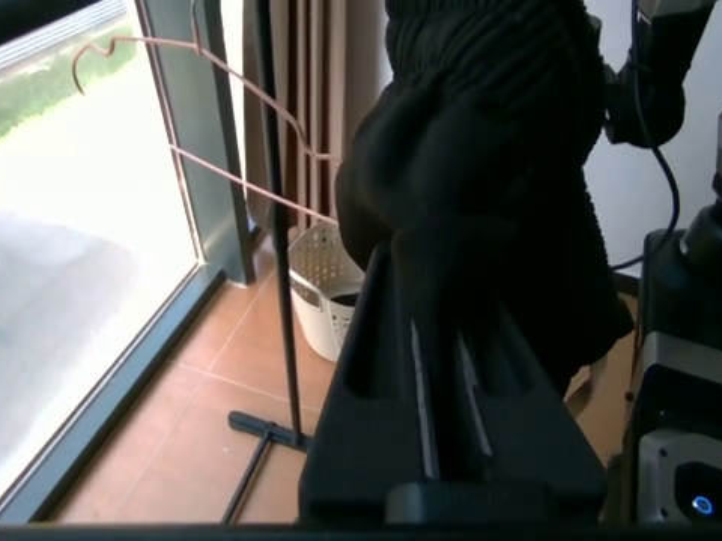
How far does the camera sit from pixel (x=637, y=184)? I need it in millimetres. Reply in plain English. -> Pixel (x=637, y=184) sits 1487 millimetres from the camera.
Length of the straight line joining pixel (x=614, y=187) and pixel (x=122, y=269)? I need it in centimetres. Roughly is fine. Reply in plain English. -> The estimated distance from pixel (x=122, y=269) to pixel (x=614, y=187) is 150 centimetres.
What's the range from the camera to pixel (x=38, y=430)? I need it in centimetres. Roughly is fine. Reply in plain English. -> From the viewpoint of this photo, pixel (x=38, y=430) is 122 centimetres away.
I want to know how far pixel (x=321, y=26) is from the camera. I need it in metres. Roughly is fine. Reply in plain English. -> In this image, the depth of pixel (x=321, y=26) is roughly 0.97 metres.
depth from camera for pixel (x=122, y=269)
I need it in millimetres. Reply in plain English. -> From where the picture was taken, pixel (x=122, y=269) is about 1368 millimetres away.
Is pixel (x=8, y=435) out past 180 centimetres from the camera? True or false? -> false
